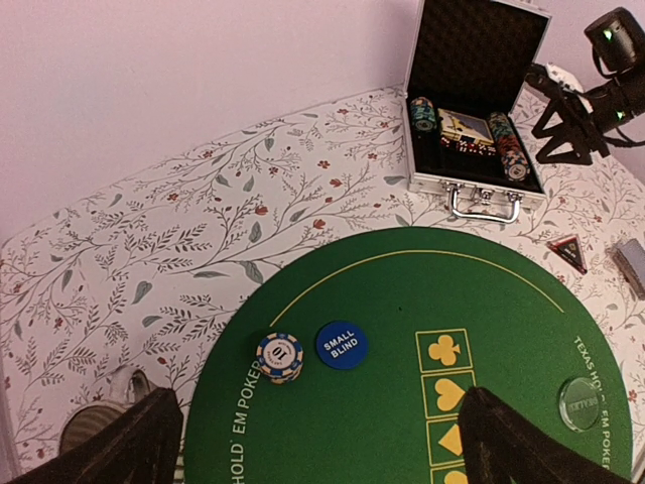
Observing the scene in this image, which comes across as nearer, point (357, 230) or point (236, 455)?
point (236, 455)

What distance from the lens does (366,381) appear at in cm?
29.4

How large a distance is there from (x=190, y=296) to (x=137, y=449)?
29.1 centimetres

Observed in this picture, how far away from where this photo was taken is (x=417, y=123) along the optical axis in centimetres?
49.0

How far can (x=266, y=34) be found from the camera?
0.423 m

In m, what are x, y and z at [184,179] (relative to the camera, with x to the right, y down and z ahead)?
(-0.187, -0.080, 0.450)

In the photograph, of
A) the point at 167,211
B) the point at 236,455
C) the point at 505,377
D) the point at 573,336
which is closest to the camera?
the point at 236,455

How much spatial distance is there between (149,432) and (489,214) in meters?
0.455

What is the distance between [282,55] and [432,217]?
318mm

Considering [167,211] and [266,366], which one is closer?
[266,366]

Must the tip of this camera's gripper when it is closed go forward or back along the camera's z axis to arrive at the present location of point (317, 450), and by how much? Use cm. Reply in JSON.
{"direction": "forward", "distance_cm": 16.2}

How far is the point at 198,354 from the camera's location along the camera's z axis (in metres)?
0.307

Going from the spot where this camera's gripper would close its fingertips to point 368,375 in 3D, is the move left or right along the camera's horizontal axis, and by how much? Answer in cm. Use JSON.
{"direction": "right", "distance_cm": 4.5}

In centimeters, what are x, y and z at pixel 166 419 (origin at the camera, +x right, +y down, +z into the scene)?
(-4.5, 5.4, 8.5)

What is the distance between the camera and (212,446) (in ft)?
0.829

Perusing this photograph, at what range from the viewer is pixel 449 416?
27.2 cm

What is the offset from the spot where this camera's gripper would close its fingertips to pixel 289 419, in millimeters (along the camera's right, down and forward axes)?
(-26, 108, 178)

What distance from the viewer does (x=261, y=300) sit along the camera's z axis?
1.124 ft

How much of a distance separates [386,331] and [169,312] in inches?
8.79

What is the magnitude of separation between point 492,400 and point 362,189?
0.382 metres

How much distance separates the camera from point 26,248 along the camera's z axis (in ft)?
1.214

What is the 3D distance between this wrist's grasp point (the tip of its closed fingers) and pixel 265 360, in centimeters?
20.2

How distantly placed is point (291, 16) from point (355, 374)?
463mm

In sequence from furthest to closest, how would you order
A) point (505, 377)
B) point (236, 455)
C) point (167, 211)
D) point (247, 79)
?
point (247, 79) → point (167, 211) → point (505, 377) → point (236, 455)

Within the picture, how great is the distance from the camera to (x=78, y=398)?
0.867 ft

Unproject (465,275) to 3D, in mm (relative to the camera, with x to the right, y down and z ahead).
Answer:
(165, 44, 365)

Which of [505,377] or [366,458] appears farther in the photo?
[505,377]
